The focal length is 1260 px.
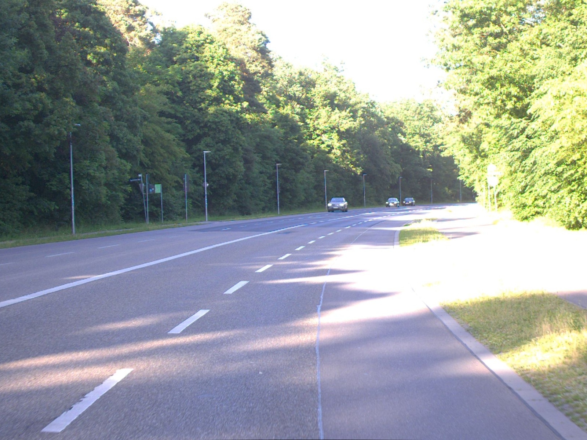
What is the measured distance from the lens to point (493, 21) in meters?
57.6

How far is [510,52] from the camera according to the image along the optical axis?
191ft

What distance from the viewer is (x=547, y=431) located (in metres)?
8.30

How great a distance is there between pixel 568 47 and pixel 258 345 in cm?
4097

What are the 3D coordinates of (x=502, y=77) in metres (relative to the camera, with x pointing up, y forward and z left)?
(6.63, 58.92, -9.82)

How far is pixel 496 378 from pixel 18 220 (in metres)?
49.1

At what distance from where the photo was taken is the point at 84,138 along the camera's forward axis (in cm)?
6110

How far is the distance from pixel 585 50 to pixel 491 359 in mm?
39521

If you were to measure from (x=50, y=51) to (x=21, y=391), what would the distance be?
44.8 meters

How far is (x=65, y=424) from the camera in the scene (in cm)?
842

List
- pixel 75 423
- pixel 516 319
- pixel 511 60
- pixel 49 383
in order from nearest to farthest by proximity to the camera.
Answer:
pixel 75 423
pixel 49 383
pixel 516 319
pixel 511 60

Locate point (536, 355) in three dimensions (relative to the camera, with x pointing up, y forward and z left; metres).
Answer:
(-1.32, 12.25, -2.37)

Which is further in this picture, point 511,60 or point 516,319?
point 511,60

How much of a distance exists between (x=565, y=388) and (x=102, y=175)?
55.2 meters

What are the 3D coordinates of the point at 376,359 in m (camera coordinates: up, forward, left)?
(-1.32, 12.04, -0.79)

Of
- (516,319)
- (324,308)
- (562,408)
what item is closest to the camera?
(562,408)

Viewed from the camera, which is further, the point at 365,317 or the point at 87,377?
the point at 365,317

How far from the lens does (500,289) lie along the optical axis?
19950 mm

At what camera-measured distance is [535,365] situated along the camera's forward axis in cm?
1155

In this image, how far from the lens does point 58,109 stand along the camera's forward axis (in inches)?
2098

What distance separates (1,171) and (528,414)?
2071 inches

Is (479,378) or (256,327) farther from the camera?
(256,327)

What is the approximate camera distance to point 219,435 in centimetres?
812
